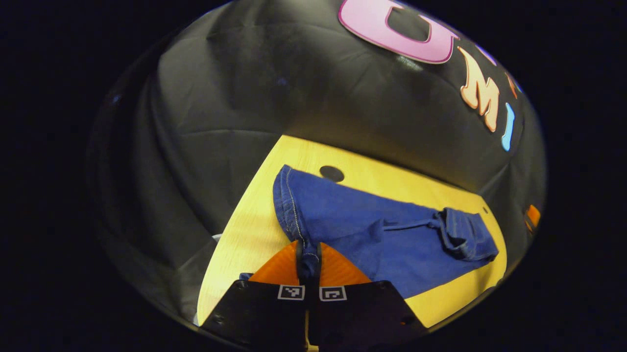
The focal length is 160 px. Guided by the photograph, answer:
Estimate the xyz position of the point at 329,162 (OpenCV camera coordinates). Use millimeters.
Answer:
(42, -49, 391)

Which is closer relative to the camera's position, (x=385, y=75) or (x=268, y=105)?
(x=385, y=75)

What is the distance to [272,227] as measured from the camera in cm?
20.2

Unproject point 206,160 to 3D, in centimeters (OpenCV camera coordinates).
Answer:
(-33.7, -6.6, 41.2)

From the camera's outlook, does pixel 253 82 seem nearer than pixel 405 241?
No

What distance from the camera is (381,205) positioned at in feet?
0.916

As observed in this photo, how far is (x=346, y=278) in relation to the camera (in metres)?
0.079

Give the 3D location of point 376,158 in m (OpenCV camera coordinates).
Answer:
(0.197, -0.072, 0.454)

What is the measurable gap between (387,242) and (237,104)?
1.469 ft

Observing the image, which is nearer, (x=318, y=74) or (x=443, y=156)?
(x=318, y=74)

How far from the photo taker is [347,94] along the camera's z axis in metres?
0.300

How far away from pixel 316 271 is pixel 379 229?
0.164 meters

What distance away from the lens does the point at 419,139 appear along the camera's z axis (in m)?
0.363

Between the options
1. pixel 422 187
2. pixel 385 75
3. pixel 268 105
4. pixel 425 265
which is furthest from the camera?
pixel 422 187

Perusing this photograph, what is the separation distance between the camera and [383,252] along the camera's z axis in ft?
0.617

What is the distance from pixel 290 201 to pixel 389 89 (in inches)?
13.47

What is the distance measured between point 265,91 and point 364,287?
0.399 metres

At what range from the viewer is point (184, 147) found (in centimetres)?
35.3

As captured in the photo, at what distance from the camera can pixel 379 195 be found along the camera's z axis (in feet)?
1.086

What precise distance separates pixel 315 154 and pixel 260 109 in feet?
0.627

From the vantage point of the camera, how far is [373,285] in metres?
0.061

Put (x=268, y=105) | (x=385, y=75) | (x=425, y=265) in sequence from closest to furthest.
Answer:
(x=425, y=265), (x=385, y=75), (x=268, y=105)

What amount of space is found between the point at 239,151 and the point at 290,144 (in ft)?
0.516
